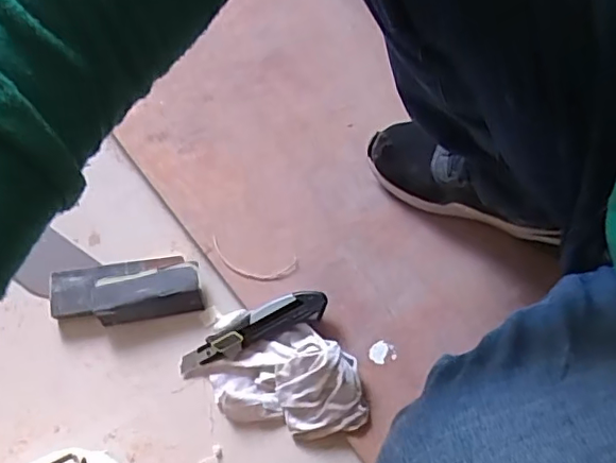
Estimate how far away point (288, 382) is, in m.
0.61
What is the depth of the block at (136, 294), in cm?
67.9
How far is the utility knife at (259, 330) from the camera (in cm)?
65.7
